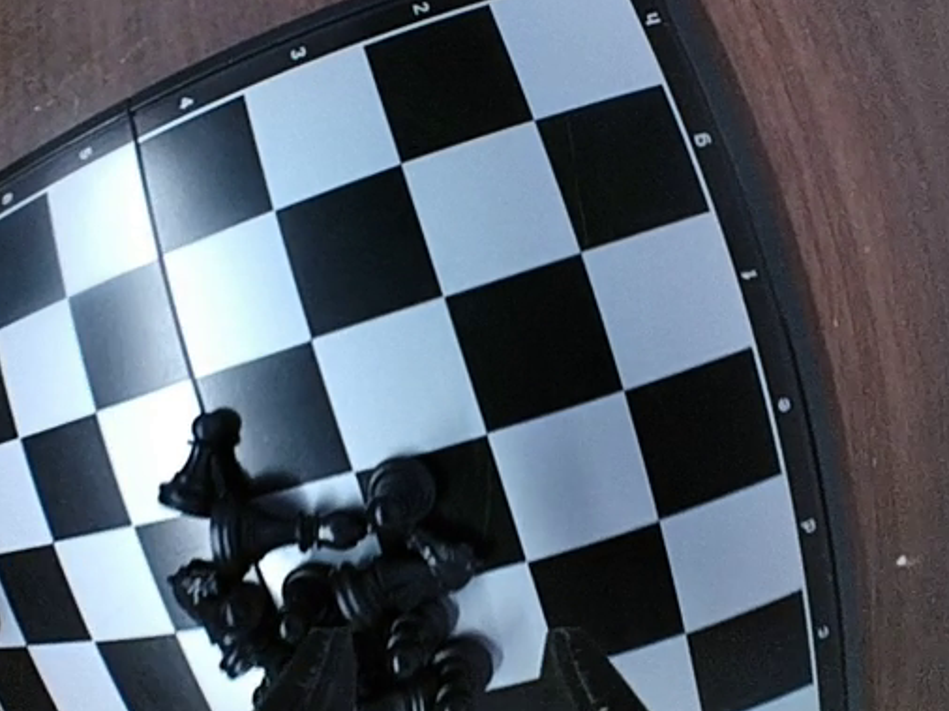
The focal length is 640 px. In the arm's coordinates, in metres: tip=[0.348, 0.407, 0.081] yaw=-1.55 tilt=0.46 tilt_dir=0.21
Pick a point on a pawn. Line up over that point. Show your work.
Pawn: pixel (400, 490)
Going straight down, the gripper lands at: (463, 576)
Gap right in the image ≈ -0.014 m
Gap up in the image ≈ 0.018 m
Image right, in the arm's axes = (cos(yaw), sin(yaw)) = (cos(-1.55), sin(-1.55)) = (0.021, -1.000)
Image up, in the arm's axes = (-sin(yaw), cos(yaw)) = (1.000, 0.021)
Move = gap right · image right + gap up · image up = -0.014 · (0.021, -1.000) + 0.018 · (1.000, 0.021) = (0.018, 0.014) m
Target = tip + move = (0.348, 0.407) + (0.018, 0.014) = (0.366, 0.421) m
Distance to move = √(0.018² + 0.014²) = 0.023 m
Lined up before the move (within 0.02 m)? 0.023 ≥ 0.02, so no
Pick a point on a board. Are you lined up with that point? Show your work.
Board: pixel (454, 224)
Going straight down, the gripper lands at: (463, 576)
Gap right in the image ≈ -0.001 m
Gap up in the image ≈ 0.077 m
Image right, in the arm's axes = (cos(yaw), sin(yaw)) = (cos(-1.55), sin(-1.55)) = (0.021, -1.000)
Image up, in the arm's axes = (-sin(yaw), cos(yaw)) = (1.000, 0.021)
Move = gap right · image right + gap up · image up = -0.001 · (0.021, -1.000) + 0.077 · (1.000, 0.021) = (0.077, 0.003) m
Target = tip + move = (0.348, 0.407) + (0.077, 0.003) = (0.425, 0.410) m
Distance to move = √(0.077² + 0.003²) = 0.077 m
Lined up (within 0.02 m)? 0.077 ≥ 0.02, so no
